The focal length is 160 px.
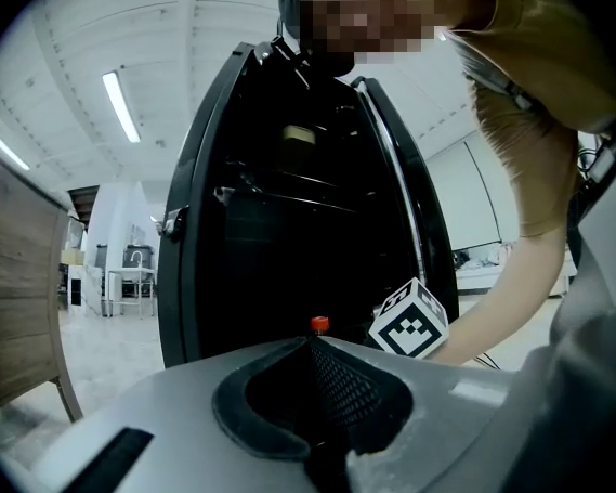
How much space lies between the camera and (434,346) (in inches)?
4.93

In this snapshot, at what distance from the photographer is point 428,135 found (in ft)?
7.86

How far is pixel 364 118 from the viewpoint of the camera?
0.36 metres

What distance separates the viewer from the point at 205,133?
0.15m

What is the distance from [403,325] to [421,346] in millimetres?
30

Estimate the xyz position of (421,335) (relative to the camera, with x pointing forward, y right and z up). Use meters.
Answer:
(0.135, 0.117, -0.091)

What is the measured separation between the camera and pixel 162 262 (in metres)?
0.11

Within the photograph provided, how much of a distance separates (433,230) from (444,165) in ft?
11.49

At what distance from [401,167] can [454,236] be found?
3.23 meters

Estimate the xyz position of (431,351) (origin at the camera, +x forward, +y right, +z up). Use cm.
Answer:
(12.7, 12.9, -10.9)

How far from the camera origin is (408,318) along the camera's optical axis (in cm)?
14.5

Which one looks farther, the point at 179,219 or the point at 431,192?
the point at 431,192

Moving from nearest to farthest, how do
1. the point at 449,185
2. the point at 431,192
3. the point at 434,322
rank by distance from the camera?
the point at 434,322
the point at 431,192
the point at 449,185

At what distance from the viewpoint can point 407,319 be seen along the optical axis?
0.477 feet

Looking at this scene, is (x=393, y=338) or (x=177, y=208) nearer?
(x=177, y=208)

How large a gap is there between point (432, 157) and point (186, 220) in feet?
13.00

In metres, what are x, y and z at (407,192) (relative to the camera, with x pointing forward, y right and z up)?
(0.295, 0.202, 0.112)

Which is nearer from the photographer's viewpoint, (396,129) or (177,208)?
(177,208)

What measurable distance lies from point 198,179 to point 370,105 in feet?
1.60

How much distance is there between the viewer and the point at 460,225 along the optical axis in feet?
7.41

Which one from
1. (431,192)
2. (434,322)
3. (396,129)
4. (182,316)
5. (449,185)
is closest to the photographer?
(182,316)

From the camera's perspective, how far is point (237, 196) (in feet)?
0.67

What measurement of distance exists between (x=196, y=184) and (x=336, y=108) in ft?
1.58
